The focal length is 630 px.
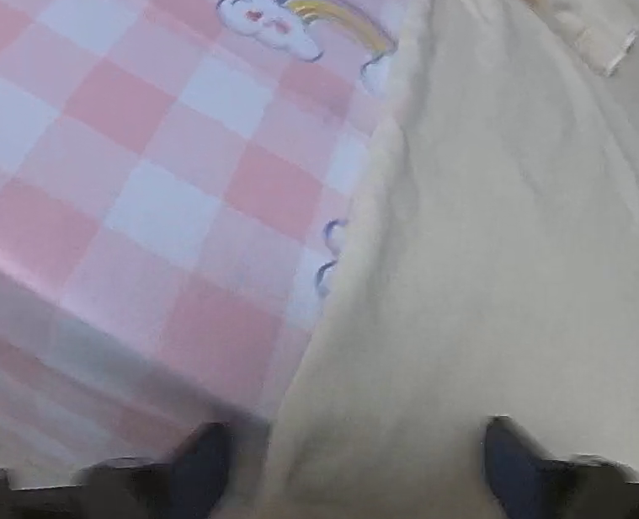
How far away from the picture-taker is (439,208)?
21.1 cm

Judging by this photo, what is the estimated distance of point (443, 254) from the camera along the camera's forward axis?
201 mm

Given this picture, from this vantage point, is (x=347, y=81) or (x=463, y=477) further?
(x=347, y=81)

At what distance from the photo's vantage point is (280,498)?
0.468 ft

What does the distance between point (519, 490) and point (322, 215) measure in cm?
10.0

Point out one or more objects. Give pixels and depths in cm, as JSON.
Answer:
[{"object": "pink check tablecloth", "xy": [23, 62], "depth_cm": 15.1}, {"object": "cream shirt", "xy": [536, 205], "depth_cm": 24.5}]

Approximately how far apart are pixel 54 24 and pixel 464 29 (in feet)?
0.639

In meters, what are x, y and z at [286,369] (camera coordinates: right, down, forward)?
(-0.008, 0.027, 0.154)

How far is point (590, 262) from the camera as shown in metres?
0.248

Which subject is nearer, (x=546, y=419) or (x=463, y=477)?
(x=463, y=477)

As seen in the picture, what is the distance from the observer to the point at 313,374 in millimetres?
156

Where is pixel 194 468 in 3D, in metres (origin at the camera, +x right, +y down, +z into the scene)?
(-0.023, 0.038, 0.111)

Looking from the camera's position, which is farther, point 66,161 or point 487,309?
point 487,309

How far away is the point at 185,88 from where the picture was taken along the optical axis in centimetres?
17.7

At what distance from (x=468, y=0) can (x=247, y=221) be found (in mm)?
208

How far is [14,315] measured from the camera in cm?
13.7

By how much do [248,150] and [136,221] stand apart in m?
0.044

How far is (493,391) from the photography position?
18.5 centimetres
